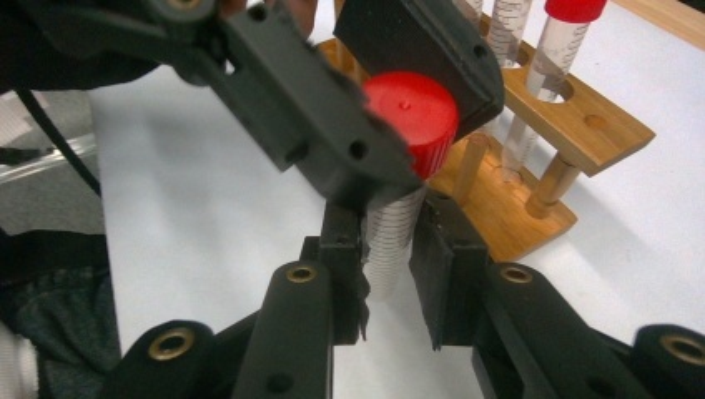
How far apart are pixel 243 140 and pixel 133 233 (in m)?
0.100

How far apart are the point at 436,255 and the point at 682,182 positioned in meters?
0.262

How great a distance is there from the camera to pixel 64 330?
264 millimetres

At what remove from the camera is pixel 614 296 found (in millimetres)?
202

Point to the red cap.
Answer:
(413,113)

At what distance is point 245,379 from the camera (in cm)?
4.6

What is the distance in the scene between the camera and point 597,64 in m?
0.314

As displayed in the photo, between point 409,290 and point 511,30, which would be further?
point 409,290

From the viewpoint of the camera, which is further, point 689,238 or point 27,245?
point 27,245

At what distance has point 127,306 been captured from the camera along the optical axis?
20.8 cm

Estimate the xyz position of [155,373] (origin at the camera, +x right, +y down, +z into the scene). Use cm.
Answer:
(-2.8, 2.5, 5.1)

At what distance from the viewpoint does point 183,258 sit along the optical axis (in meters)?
0.224

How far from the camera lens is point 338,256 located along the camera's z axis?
0.074 metres

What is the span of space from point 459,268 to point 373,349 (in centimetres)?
13.4

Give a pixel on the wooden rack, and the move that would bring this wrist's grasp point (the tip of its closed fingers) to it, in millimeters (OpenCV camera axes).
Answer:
(574, 117), offset (92, -44, 50)

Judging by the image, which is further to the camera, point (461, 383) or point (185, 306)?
point (185, 306)

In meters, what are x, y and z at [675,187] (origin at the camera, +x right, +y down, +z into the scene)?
(0.217, -0.008, 0.241)

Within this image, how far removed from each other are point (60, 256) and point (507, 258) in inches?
13.30

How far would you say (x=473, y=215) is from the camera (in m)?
0.217
